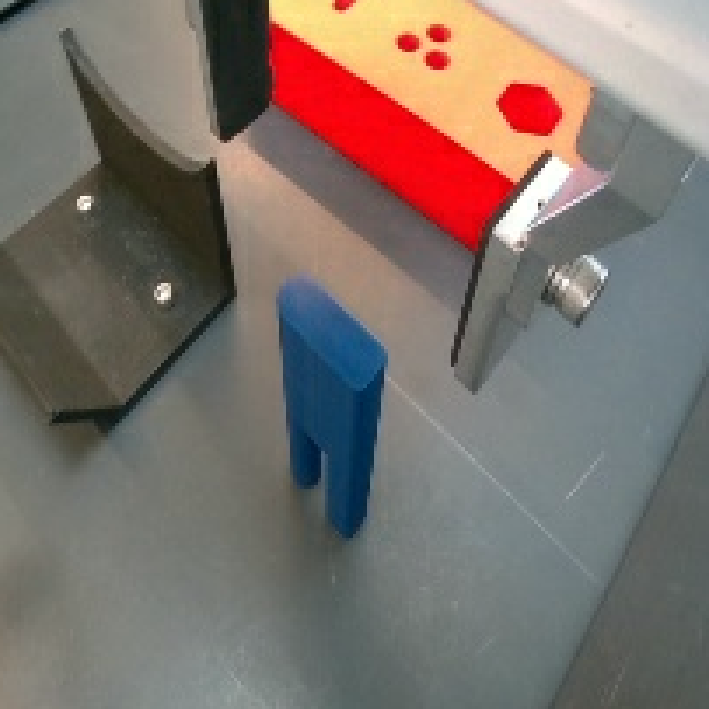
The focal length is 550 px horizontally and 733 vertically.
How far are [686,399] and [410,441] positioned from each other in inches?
5.63

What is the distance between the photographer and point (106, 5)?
1.349ft

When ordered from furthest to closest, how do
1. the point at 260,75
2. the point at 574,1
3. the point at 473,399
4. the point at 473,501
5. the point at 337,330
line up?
the point at 473,399 → the point at 473,501 → the point at 337,330 → the point at 260,75 → the point at 574,1

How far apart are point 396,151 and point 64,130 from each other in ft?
0.734

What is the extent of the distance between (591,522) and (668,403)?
0.069 m

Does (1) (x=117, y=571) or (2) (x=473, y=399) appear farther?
(2) (x=473, y=399)

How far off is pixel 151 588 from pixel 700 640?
0.212 meters

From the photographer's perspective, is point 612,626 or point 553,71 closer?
point 612,626

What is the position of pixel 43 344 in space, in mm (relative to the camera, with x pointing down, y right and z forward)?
(-4, -152, 256)

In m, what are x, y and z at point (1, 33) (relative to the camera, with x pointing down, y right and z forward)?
(-0.186, -0.271, 0.392)

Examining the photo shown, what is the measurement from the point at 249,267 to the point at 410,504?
0.135 m

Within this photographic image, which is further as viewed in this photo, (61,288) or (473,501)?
(61,288)

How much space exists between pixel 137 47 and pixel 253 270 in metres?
0.190

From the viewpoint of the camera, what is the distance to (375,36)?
32.1cm

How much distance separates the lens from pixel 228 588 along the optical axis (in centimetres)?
23.6

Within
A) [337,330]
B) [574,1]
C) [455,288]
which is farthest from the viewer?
[455,288]

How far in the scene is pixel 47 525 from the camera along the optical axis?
9.55 inches

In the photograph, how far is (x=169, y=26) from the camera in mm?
402

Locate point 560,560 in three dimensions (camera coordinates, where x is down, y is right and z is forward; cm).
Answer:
(6.8, 9.1, 24.8)

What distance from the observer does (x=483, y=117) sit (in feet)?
0.965

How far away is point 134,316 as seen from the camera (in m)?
0.283

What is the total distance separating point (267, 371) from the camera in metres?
0.281

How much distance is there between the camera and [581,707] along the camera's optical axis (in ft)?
0.690
